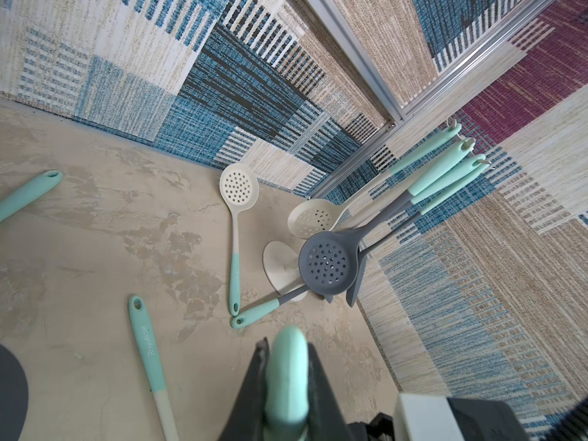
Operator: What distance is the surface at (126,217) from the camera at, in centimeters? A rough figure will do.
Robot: About 36cm.
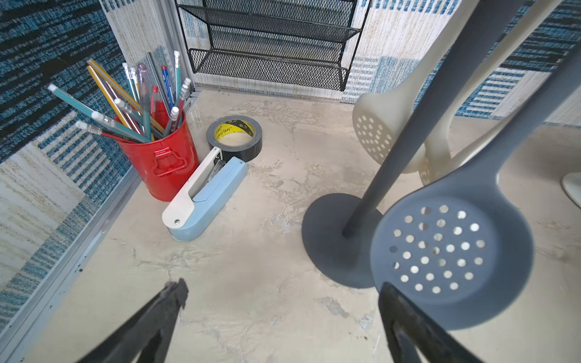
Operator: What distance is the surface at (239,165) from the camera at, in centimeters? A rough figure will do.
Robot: About 33cm.
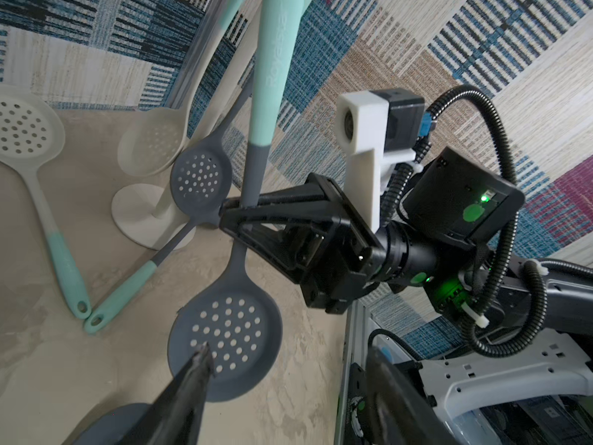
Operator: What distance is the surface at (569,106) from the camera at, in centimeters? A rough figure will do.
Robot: About 46cm.
